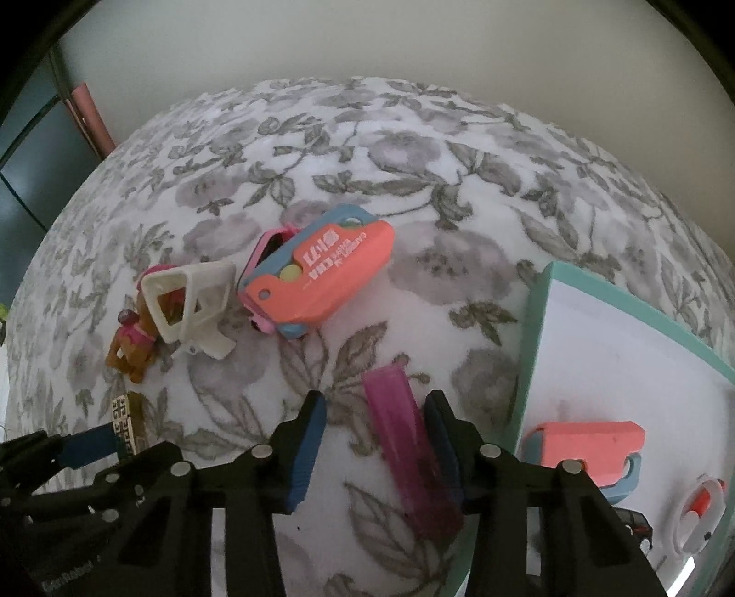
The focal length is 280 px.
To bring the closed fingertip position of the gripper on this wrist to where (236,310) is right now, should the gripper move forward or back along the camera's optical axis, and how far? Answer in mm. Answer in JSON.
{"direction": "forward", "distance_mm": 24}

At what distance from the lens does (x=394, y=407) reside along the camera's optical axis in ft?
0.391

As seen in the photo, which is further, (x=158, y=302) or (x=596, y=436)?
(x=158, y=302)

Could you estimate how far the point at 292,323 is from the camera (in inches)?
4.46

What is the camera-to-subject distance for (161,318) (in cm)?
10.5

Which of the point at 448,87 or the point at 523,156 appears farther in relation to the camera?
the point at 448,87

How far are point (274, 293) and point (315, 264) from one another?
0.072 feet

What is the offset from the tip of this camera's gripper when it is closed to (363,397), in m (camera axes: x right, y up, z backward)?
(-0.006, 0.002, -0.001)

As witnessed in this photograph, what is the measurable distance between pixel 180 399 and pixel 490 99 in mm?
446

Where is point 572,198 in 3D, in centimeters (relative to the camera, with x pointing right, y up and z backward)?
(15.7, 9.9, -16.6)

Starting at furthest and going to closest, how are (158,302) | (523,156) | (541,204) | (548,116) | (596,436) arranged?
(548,116) > (523,156) > (541,204) > (158,302) > (596,436)

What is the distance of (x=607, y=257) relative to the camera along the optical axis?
0.153 metres

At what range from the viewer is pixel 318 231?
5.05 inches

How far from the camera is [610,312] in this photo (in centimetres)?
12.3

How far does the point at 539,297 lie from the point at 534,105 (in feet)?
1.113

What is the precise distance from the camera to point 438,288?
0.150 m

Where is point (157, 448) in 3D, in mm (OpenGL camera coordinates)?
(-105, -61, -98)

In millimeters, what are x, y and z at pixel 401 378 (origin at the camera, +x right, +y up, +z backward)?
(13, -25, -126)

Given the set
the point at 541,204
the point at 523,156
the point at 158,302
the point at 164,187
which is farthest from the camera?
the point at 164,187

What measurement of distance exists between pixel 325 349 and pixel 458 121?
26.1 centimetres

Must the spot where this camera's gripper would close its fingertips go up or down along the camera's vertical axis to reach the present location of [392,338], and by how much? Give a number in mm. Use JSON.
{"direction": "up", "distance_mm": 29}

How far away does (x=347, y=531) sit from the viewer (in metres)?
0.104

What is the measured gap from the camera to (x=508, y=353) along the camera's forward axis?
133 mm

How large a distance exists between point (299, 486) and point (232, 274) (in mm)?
123

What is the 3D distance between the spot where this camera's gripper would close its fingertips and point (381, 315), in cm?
4.4

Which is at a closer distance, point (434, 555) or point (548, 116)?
point (434, 555)

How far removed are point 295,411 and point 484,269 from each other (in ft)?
0.421
